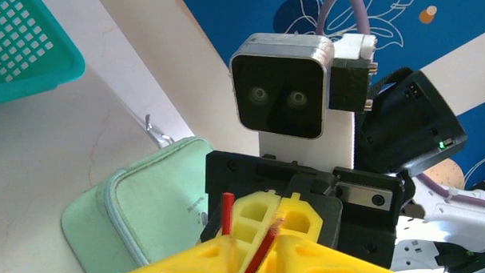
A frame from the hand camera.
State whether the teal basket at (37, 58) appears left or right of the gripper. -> Left.
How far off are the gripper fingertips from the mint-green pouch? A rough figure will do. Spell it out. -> Two hundred ninety-five millimetres.
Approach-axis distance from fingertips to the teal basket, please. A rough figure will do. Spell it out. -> Three hundred one millimetres.
